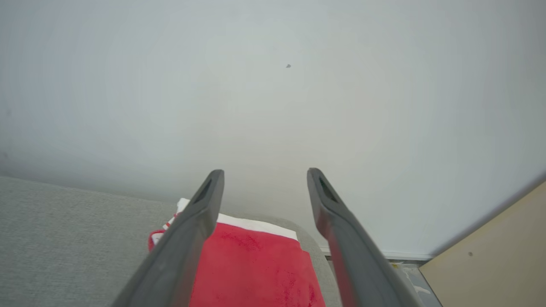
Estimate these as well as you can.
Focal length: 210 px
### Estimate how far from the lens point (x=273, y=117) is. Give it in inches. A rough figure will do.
14

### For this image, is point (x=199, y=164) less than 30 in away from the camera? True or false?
true

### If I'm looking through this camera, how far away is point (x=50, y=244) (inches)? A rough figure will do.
8

